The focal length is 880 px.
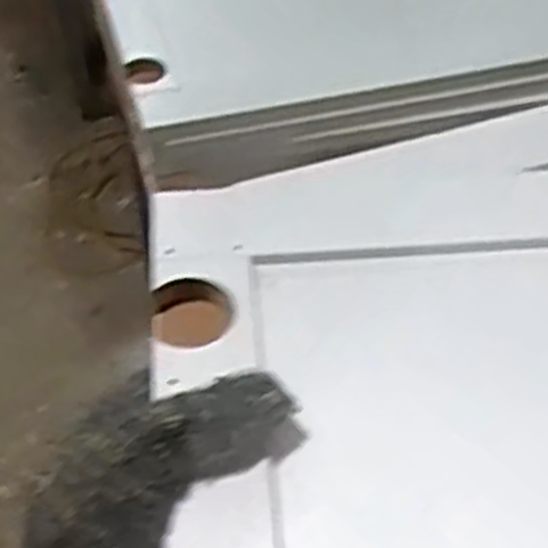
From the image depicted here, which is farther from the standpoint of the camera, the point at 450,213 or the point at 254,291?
the point at 450,213

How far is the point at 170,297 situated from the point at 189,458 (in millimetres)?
92

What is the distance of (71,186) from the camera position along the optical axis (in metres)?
1.952

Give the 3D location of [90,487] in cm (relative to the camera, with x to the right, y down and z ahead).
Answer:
(-5.4, 6.3, 25.6)

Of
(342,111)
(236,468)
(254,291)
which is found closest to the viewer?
(236,468)

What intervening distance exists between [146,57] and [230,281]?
1.293ft

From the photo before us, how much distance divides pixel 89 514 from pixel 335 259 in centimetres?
15.1

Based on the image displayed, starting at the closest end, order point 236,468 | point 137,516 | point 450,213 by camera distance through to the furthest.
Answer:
point 137,516 → point 236,468 → point 450,213

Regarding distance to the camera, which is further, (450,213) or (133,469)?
(450,213)

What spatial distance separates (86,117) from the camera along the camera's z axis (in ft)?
6.520

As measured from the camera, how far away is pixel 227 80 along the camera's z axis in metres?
0.708

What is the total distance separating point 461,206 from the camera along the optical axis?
39.2cm

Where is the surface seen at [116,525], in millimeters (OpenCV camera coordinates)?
(-46, 73, 251)

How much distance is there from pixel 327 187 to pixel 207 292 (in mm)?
77

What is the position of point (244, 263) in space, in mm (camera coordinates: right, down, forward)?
(-12, -4, 348)

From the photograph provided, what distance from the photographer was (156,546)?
0.259 m

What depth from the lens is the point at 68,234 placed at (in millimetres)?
1900

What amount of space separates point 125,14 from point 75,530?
22.04 inches

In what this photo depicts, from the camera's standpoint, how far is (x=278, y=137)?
0.645 metres

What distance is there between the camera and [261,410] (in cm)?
27.8

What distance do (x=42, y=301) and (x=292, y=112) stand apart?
4.232 ft

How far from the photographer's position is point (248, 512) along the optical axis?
10.81 inches

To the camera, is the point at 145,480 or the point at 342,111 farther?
the point at 342,111
